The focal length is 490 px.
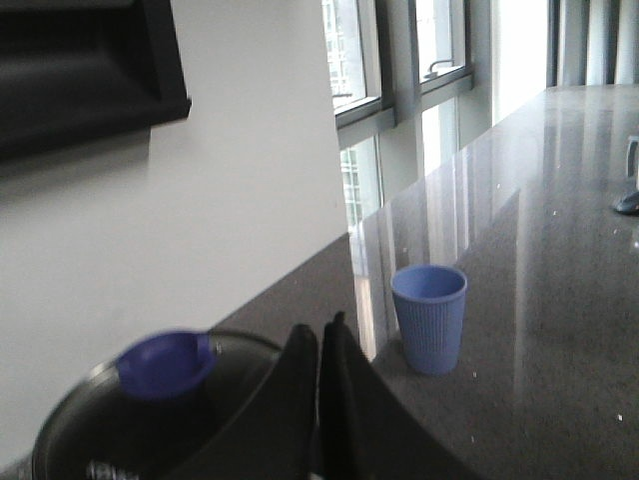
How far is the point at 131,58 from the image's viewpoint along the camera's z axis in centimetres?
48.2

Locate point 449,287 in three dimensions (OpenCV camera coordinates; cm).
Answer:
(14.7, 7.6, 56.0)

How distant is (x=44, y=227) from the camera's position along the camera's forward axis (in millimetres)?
456

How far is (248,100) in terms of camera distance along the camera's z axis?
0.68 metres

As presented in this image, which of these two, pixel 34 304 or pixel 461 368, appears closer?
pixel 34 304

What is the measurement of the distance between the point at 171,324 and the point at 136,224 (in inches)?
5.50

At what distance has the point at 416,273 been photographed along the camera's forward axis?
1.846 ft

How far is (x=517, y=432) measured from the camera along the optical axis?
18.44 inches

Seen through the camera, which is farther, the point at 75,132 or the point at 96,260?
the point at 96,260

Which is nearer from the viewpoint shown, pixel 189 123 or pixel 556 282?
pixel 189 123

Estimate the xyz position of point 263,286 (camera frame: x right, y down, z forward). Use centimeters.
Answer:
(-8.7, 10.1, 75.2)

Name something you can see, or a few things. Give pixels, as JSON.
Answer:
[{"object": "lid", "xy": [151, 421]}]

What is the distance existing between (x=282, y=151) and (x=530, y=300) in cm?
41.5

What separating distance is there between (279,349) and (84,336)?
0.835ft

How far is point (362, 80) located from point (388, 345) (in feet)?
4.38

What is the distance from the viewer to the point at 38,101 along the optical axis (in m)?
0.41

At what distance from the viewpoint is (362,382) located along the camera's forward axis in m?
0.08

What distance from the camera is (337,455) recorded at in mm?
71
